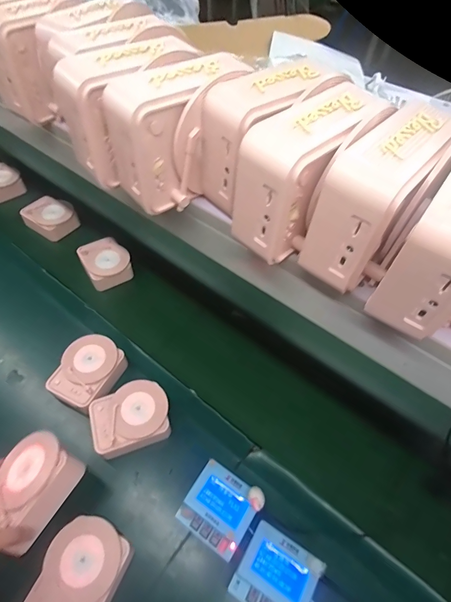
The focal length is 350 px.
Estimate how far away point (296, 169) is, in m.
0.236
